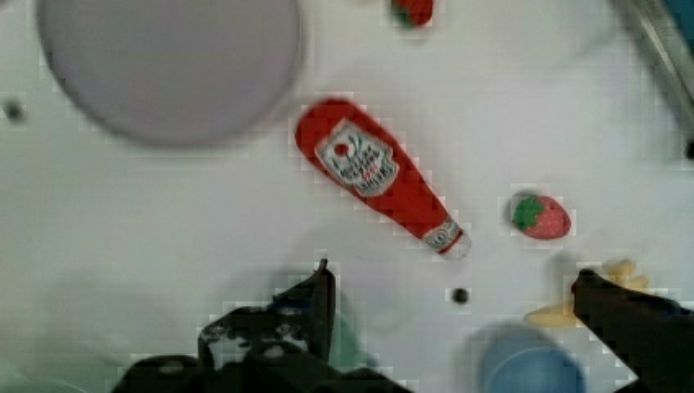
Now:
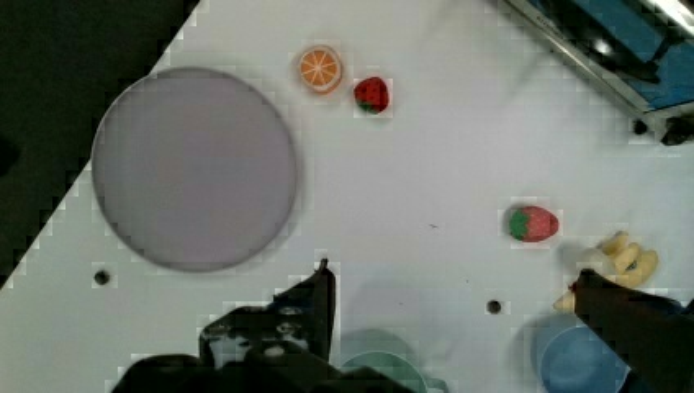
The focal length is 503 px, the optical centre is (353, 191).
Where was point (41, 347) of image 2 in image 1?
out of view
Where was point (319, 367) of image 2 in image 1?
on the gripper
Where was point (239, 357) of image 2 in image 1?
on the gripper
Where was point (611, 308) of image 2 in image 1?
on the gripper
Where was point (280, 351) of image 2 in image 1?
on the gripper
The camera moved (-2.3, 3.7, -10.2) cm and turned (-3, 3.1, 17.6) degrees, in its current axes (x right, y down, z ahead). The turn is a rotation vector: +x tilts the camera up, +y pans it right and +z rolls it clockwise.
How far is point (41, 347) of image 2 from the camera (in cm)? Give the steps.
In image 1: out of view, so can't triangulate
Depth ≈ 59.9 cm
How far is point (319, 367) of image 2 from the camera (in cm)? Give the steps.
In image 1: it moves with the camera, so can't triangulate
Depth ≈ 9.6 cm
